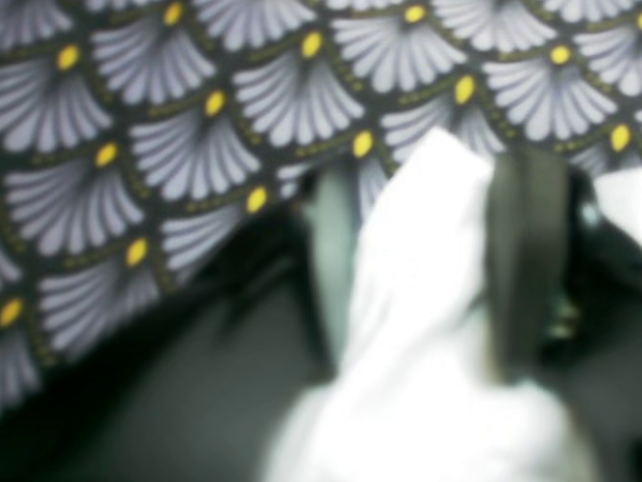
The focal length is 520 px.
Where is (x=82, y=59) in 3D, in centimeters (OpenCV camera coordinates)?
(-6.1, -4.8, 14.9)

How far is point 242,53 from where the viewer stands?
0.140m

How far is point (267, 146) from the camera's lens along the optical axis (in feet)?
0.433

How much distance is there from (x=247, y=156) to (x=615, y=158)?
0.292 ft

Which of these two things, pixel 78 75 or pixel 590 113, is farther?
pixel 78 75

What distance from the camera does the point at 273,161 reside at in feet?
0.429

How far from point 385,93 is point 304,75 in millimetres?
22

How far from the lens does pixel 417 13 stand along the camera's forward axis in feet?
0.437

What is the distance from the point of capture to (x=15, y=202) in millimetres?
141

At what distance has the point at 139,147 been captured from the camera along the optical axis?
139 mm

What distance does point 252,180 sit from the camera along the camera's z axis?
13.1 centimetres

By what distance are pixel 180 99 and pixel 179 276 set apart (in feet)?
0.149

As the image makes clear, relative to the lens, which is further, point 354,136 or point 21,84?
point 21,84

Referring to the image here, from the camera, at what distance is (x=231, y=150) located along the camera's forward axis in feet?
0.439

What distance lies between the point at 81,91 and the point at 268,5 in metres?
0.052

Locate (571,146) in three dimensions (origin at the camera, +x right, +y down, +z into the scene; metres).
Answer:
(0.060, -0.023, 0.115)

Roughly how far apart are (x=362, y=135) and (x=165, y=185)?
0.160 ft

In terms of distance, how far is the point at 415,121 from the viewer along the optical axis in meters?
0.125

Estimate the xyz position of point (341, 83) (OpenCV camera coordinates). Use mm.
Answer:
(6, -40, 132)

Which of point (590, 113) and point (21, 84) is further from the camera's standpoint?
point (21, 84)

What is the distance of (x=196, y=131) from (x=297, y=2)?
0.044 metres
